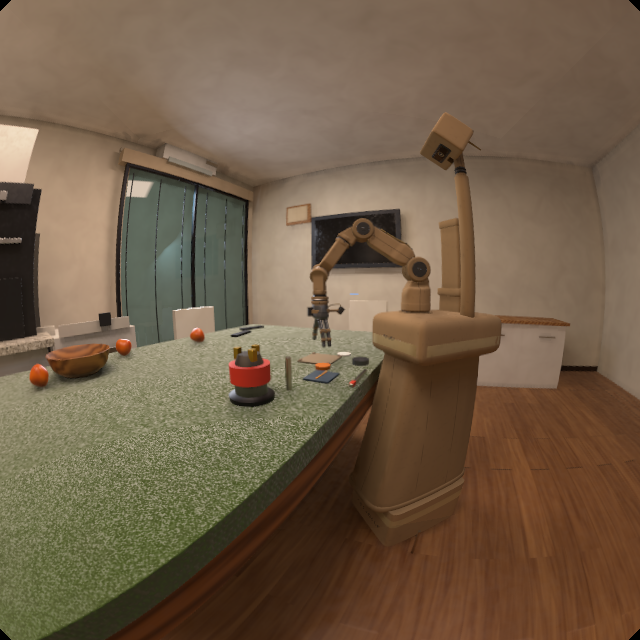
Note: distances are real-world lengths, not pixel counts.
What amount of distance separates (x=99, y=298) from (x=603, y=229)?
21.289 feet

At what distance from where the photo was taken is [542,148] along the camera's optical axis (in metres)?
2.110

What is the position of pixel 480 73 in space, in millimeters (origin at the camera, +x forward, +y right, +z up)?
(1299, 1385, 2127)

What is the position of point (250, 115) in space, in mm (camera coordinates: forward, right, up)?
(2253, -755, 2222)

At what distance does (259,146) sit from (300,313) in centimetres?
262.2

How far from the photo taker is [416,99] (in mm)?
1910

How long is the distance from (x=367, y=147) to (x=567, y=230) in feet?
9.949

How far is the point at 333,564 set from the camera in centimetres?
75.1

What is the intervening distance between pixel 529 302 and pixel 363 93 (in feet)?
10.515

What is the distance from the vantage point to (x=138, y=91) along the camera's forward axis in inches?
55.58

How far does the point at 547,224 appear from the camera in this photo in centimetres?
254.2

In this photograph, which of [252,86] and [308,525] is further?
[252,86]

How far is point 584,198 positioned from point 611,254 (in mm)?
880

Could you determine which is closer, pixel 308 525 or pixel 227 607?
pixel 227 607

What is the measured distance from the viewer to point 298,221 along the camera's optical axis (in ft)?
13.423

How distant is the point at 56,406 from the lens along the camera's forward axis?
0.471m

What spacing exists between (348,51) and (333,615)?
3241 millimetres

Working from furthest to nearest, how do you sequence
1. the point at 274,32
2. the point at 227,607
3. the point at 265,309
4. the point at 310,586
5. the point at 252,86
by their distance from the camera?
the point at 265,309
the point at 252,86
the point at 274,32
the point at 310,586
the point at 227,607

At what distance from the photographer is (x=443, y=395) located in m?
0.838

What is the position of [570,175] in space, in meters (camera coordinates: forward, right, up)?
(2.210, 3.574, 2.062)

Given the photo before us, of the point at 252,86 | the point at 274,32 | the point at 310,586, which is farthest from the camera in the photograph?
the point at 252,86

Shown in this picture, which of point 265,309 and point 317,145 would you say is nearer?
point 317,145

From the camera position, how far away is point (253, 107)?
6.923 ft
